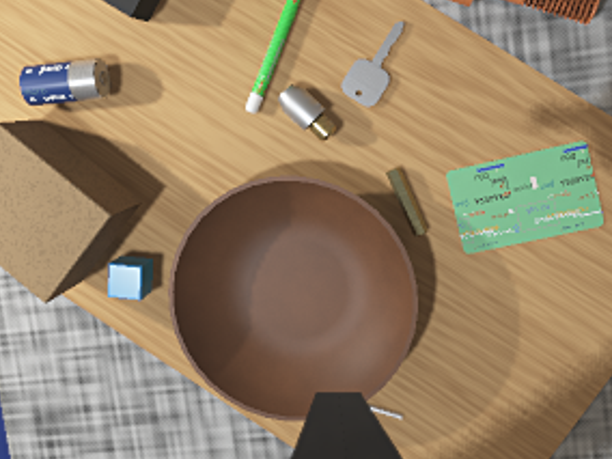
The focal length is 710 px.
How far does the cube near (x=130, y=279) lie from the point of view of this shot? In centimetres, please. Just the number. 45.8
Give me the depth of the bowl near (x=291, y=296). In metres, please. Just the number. 0.466
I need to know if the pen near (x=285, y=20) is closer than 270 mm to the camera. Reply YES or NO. NO
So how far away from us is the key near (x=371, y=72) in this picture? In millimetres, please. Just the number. 431
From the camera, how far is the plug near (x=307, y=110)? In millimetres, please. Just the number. 426
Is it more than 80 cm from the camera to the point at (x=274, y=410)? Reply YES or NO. NO
